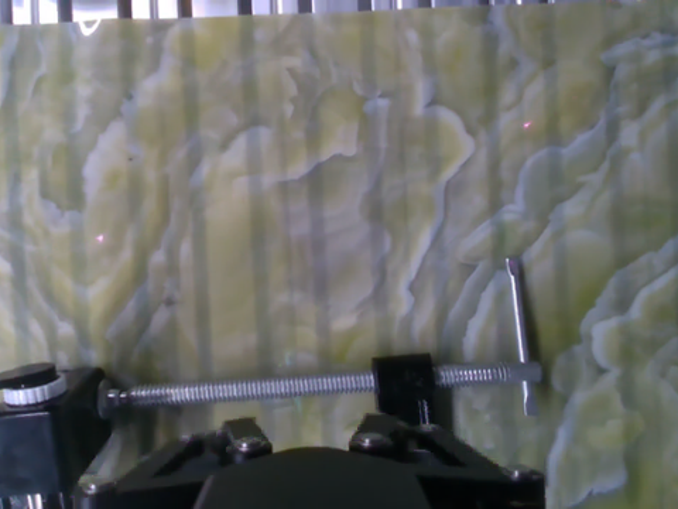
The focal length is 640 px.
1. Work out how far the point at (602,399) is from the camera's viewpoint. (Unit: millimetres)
The z-distance from the camera to the point at (602,399) is 436 mm.
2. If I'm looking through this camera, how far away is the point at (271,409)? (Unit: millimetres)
The point at (271,409) sits 427 mm from the camera.
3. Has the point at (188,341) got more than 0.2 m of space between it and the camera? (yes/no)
Yes.
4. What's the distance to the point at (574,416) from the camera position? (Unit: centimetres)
Looking through the camera, the point at (574,416) is about 43.5 cm away.
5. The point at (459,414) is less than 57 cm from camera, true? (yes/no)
Yes.
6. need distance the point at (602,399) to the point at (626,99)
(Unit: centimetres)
The straight-line distance between the point at (602,399) and the point at (626,99) is 20.1 cm.
